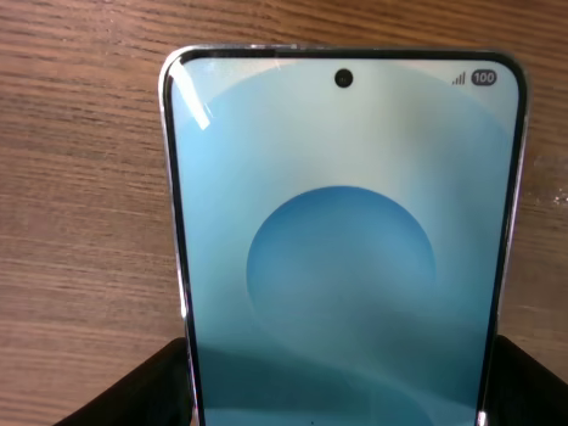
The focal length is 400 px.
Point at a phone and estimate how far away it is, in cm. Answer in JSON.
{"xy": [346, 147], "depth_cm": 7.6}
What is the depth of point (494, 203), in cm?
8.0
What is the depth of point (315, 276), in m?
0.08
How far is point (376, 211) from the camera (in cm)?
8.0
